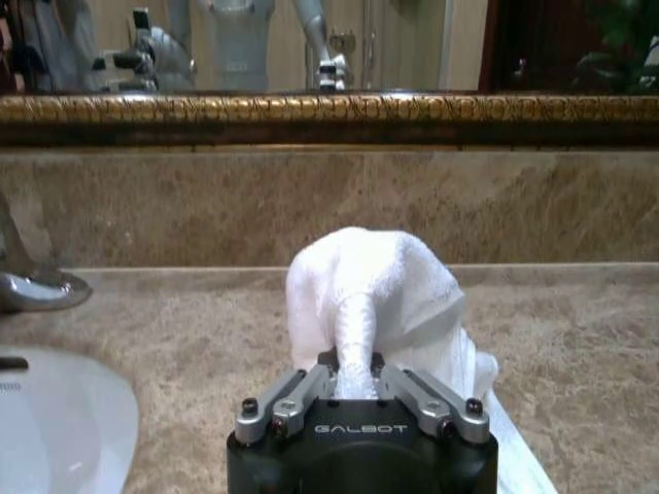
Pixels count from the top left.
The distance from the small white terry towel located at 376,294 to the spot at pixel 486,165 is 31 centimeters.
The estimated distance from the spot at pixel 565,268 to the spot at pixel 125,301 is 58 centimeters.
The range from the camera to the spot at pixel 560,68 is 118 centimeters.
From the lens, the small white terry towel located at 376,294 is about 20 centimeters away.
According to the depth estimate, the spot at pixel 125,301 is 41 centimeters from the camera.
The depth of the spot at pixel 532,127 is 41 centimeters.
